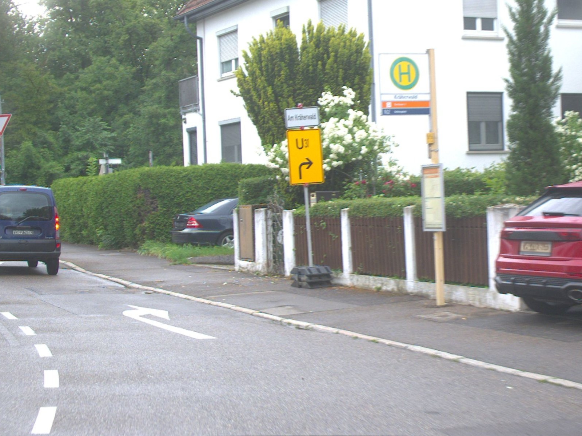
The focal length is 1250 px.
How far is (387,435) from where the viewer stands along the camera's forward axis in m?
8.08

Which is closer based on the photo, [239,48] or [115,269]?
[115,269]

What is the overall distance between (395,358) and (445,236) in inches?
181

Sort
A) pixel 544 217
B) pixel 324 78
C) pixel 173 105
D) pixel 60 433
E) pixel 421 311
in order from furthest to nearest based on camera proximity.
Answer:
pixel 173 105
pixel 324 78
pixel 421 311
pixel 544 217
pixel 60 433

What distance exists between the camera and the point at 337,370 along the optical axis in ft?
37.4

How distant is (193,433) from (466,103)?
24.1m

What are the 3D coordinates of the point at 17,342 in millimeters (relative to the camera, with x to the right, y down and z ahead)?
(-2946, 1337, 13467)

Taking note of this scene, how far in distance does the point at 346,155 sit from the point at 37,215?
6.86 meters

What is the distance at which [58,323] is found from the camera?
612 inches

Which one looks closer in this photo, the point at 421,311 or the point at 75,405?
the point at 75,405

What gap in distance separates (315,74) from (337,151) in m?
1.96

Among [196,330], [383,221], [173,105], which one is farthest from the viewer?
[173,105]

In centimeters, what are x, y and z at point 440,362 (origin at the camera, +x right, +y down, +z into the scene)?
(142, 137, 1189)

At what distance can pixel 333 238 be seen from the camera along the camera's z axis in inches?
820

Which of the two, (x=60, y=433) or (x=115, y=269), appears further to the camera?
(x=115, y=269)

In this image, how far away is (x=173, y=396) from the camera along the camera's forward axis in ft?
31.7

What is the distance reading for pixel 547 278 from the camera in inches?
533

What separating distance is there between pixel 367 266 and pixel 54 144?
50200 mm

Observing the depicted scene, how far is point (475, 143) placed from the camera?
31.3 meters

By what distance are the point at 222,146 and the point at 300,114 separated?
815 inches

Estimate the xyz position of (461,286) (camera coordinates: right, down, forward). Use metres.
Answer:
(2.31, 0.92, 16.86)

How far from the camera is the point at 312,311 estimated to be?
16.9 metres

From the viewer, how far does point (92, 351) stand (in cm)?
1256
